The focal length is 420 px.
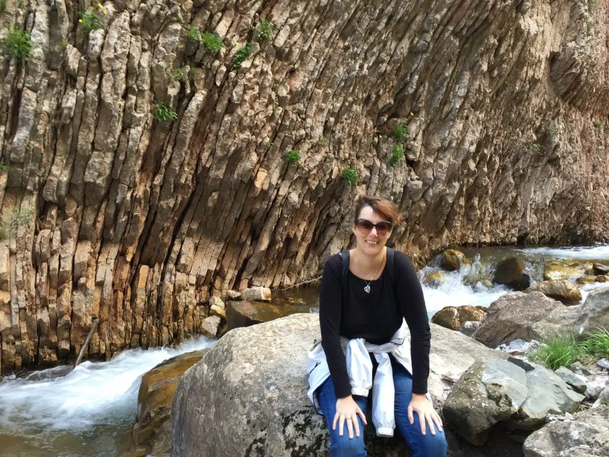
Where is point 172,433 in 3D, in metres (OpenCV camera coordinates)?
(-1.45, 2.25, 4.61)

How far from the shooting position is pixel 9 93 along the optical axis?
23.4 ft

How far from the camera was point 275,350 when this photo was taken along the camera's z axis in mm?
4082

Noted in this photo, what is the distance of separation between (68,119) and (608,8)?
25.1 meters

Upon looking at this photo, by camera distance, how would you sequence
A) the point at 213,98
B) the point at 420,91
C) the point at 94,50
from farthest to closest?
the point at 420,91, the point at 213,98, the point at 94,50

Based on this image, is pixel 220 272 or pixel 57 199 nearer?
pixel 57 199

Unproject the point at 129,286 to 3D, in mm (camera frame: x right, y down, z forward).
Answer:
(-3752, 1247, 9016)

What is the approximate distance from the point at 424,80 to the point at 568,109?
10.4m

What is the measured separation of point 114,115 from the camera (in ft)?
25.8

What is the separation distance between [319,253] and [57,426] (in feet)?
25.1

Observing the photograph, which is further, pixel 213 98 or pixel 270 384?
pixel 213 98

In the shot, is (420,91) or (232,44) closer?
(232,44)

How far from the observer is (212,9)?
8.83 m

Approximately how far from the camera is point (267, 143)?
10.1m

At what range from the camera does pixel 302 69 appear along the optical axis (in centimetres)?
1047

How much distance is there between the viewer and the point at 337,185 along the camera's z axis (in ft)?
39.4

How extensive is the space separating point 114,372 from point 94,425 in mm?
1687

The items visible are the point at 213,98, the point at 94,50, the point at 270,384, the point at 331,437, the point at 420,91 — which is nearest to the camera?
the point at 331,437

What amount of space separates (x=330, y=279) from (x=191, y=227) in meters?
7.11

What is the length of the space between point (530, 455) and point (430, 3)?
12.7 metres

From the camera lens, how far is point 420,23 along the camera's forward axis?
12422 mm

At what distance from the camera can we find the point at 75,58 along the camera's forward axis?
7504mm

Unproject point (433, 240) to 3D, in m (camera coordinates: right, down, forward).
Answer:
(4.81, 0.43, 15.60)
